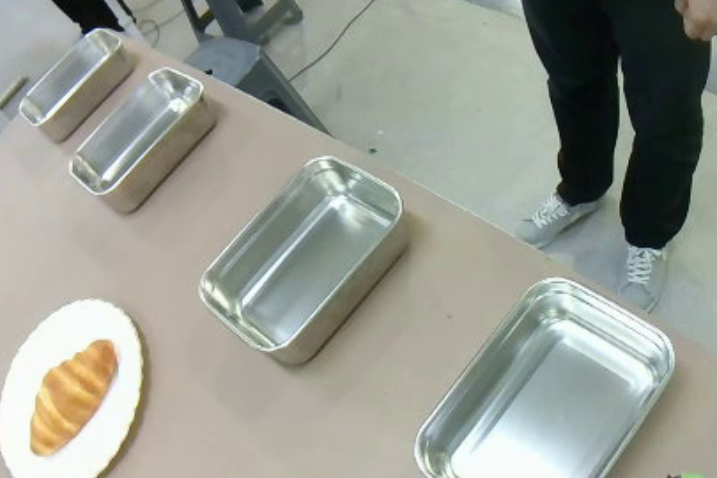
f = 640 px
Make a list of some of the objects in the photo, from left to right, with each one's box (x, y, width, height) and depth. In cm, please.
1. silver metal tray: [19, 28, 114, 114], 77.8 cm
2. croissant: [30, 340, 87, 117], 56.2 cm
3. silver metal tray: [69, 67, 145, 145], 74.3 cm
4. gray plastic stool: [186, 37, 142, 96], 149.1 cm
5. silver metal tray: [200, 158, 207, 207], 60.8 cm

